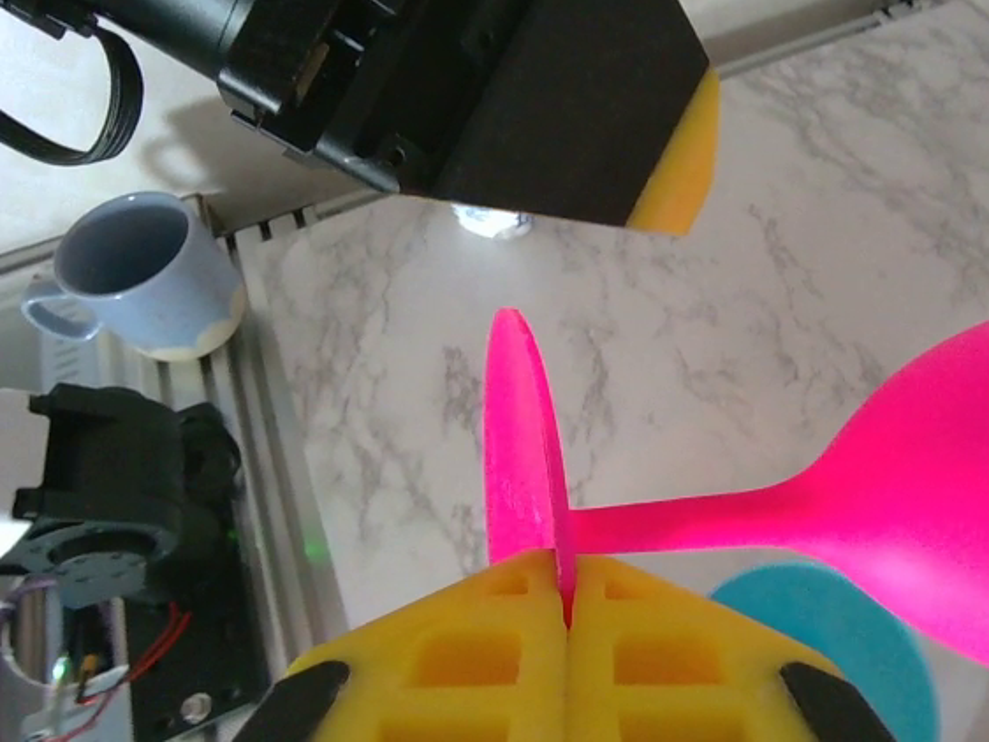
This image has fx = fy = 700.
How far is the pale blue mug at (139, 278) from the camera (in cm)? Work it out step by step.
Physical size ≈ 10.2 cm
Endpoints: (125, 341), (159, 192)
Size in the image = √((159 - 125)² + (341 - 192)²) = 153 px
Depth = focal length × physical size / size in the image = 700 × 10.2 / 153 = 46.7 cm
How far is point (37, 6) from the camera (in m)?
0.123
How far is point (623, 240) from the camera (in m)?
0.539
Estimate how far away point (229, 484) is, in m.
0.443
